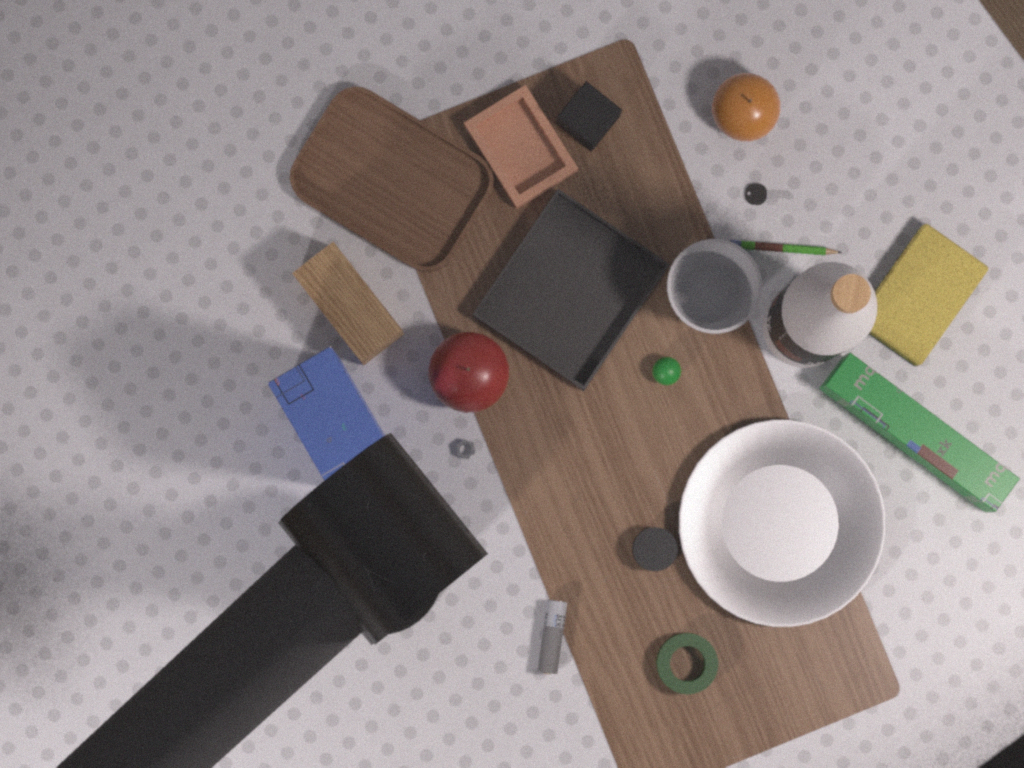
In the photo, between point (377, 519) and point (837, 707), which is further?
point (837, 707)

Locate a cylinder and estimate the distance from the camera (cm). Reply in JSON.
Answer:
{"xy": [654, 549], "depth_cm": 224.3}

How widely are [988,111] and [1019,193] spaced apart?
81 mm

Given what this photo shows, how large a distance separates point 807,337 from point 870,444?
0.23 m

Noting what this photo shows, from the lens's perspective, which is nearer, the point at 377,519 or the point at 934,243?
the point at 377,519

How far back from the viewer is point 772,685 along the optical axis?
2258mm

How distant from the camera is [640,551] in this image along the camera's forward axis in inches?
88.28

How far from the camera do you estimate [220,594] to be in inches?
88.93

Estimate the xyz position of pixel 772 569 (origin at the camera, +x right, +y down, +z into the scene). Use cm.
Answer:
(23.6, 16.8, 226.0)

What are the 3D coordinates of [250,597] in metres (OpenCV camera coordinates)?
(-0.156, 0.128, 1.493)

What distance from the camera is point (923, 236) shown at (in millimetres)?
2261

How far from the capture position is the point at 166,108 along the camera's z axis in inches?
90.05

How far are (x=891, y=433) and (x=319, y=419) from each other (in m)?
0.52

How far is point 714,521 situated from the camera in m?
2.26

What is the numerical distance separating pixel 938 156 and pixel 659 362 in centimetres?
32.2

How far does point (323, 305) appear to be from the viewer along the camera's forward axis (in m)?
2.23

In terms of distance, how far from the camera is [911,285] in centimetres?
225.8

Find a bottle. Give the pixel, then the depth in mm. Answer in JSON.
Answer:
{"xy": [820, 315], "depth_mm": 2051}
